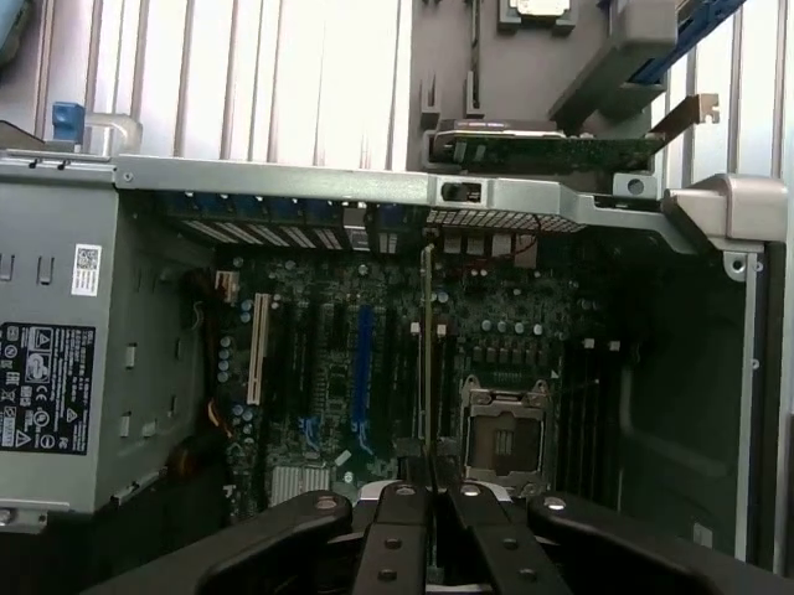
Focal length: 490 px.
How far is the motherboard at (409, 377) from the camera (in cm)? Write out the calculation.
True span ~ 27.6 cm
Opposite edges: (217, 385), (564, 371)
Span in pixels = sqrt((564 - 217)**2 + (385 - 371)**2) = 347 px
Distance from the camera = focal length * true span / span in pixels = 490 * 27.6 / 347 = 39.0 cm
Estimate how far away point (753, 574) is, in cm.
7.6
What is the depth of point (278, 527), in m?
0.09
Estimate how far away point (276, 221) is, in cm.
28.4
